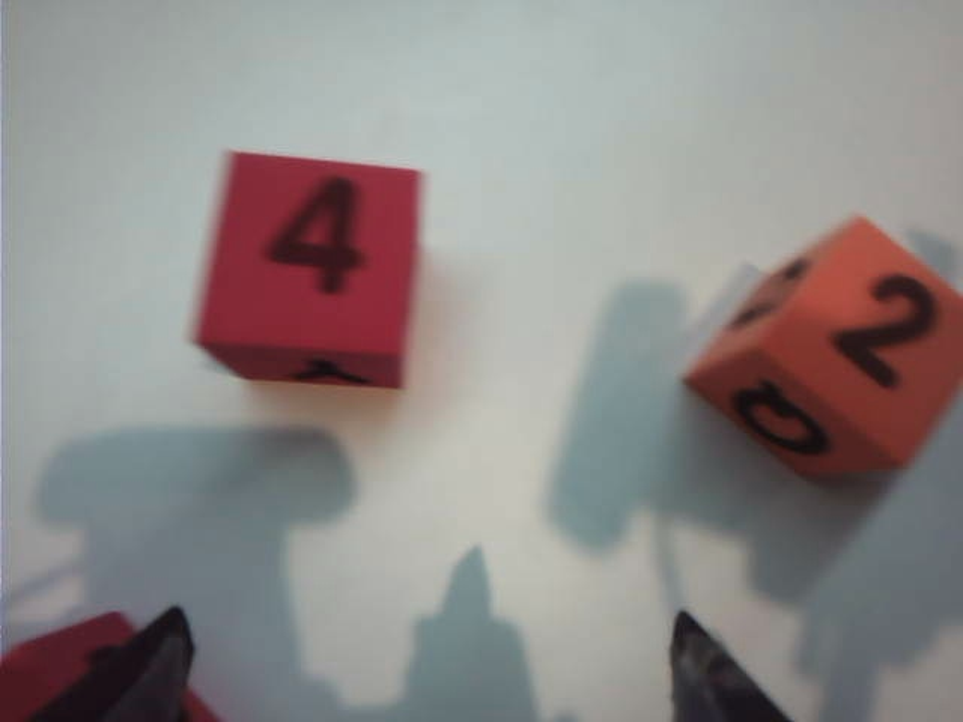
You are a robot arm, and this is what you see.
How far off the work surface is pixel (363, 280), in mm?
50
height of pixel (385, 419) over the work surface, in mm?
0
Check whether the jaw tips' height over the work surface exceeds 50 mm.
yep
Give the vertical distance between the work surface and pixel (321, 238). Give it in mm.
50
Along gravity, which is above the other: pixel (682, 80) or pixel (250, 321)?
pixel (250, 321)
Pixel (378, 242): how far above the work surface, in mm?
50
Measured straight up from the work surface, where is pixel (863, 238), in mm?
50
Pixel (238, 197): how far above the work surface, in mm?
49
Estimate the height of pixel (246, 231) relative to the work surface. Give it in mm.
50
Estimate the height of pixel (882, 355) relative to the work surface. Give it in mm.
50
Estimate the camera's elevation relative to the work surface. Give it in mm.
214
